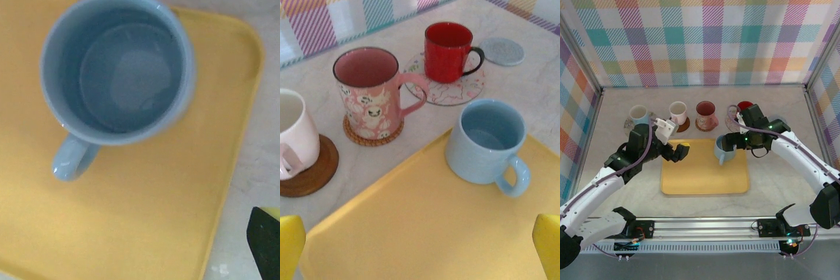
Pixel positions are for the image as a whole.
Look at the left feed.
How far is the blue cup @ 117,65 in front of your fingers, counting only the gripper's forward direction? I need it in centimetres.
17.2 centimetres

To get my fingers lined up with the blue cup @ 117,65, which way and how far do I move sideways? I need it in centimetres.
right: 1.0 centimetres

